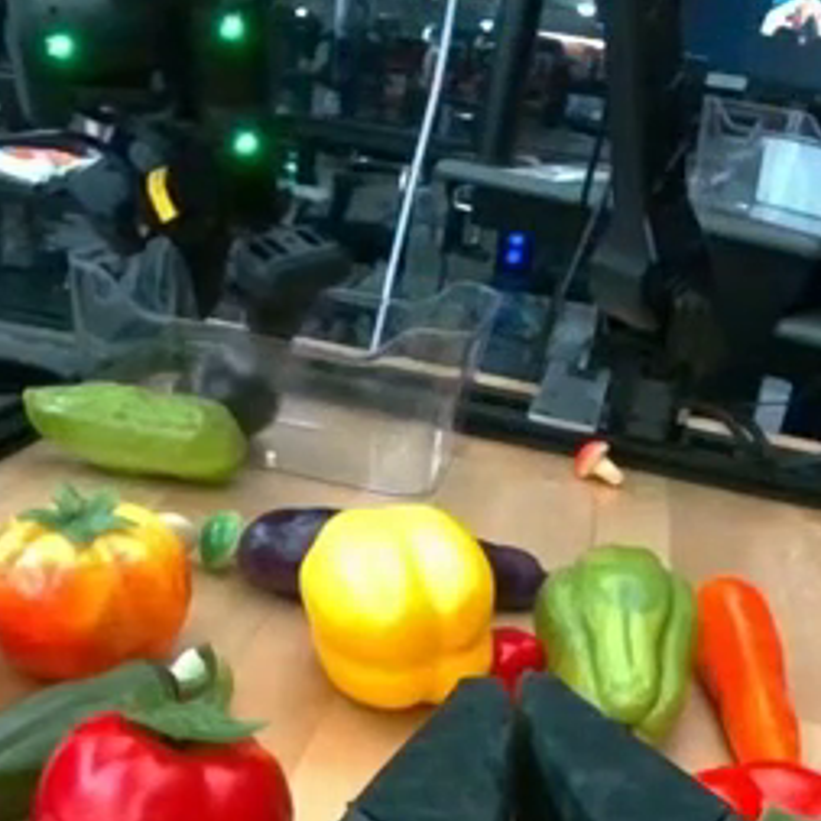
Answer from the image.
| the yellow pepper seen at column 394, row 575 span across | 7 cm |
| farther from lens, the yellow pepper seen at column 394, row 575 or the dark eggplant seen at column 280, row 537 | The dark eggplant |
